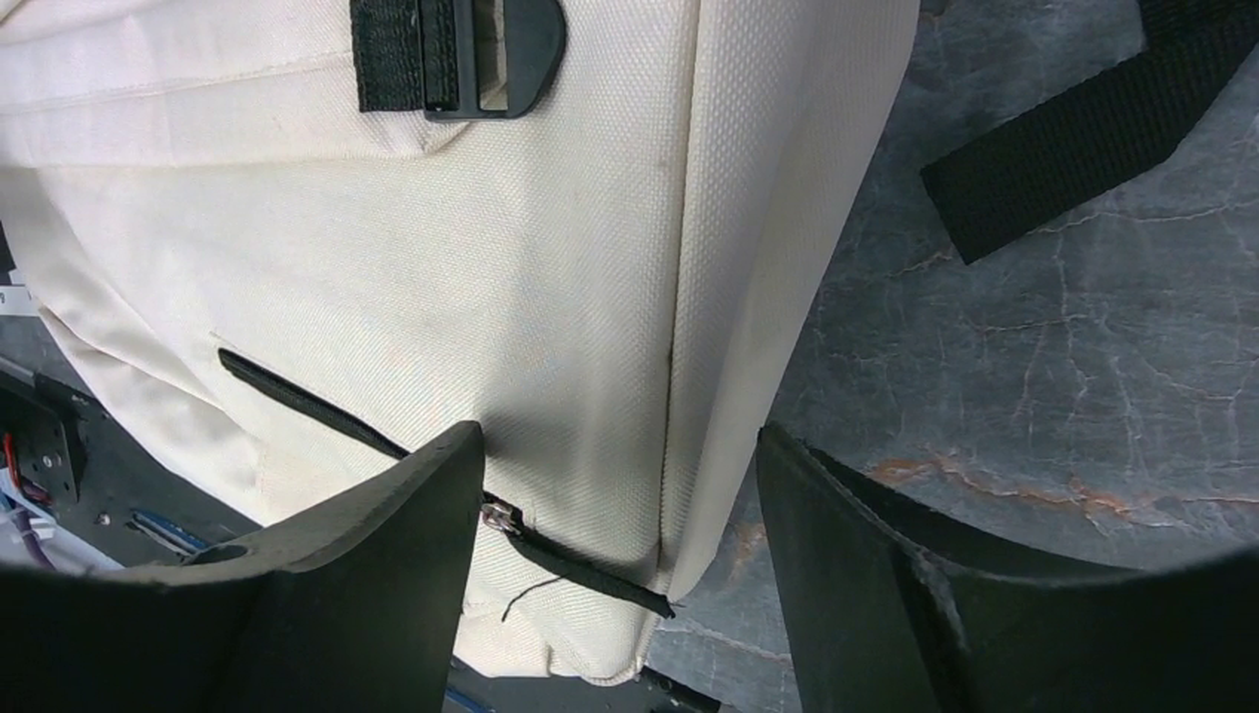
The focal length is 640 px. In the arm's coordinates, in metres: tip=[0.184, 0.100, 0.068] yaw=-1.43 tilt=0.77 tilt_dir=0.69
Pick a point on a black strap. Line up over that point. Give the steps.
Black strap: at (1108, 129)
Going straight down, the gripper lands at: (619, 430)
Gap right in the image ≈ 0.092 m
Gap up in the image ≈ 0.067 m
Image right, in the arm's axes = (cos(yaw), sin(yaw)) = (cos(-1.43), sin(-1.43)) = (0.140, -0.990)
Image up, in the arm's axes = (-sin(yaw), cos(yaw)) = (0.990, 0.140)
Move = gap right × image right + gap up × image up = 0.092 × (0.140, -0.990) + 0.067 × (0.990, 0.140) = (0.079, -0.082) m
Goal = tip + move = (0.184, 0.100) + (0.079, -0.082) = (0.263, 0.018) m
Distance to move = √(0.079² + (-0.082)²) = 0.114 m
Lined up before the move (within 0.02 m)? 0.114 ≥ 0.02, so no
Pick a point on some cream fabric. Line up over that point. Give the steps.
Cream fabric: at (539, 275)
Going straight down, the gripper lands at: (619, 430)
Gap right in the image ≈ -0.011 m
Gap up in the image ≈ 0.038 m
Image right, in the arm's axes = (cos(yaw), sin(yaw)) = (cos(-1.43), sin(-1.43)) = (0.140, -0.990)
Image up, in the arm's axes = (-sin(yaw), cos(yaw)) = (0.990, 0.140)
Move = gap right × image right + gap up × image up = -0.011 × (0.140, -0.990) + 0.038 × (0.990, 0.140) = (0.036, 0.016) m
Goal = tip + move = (0.184, 0.100) + (0.036, 0.016) = (0.220, 0.116) m
Distance to move = √(0.036² + 0.016²) = 0.039 m
Lined up before the move (within 0.02 m)? 0.039 ≥ 0.02, so no
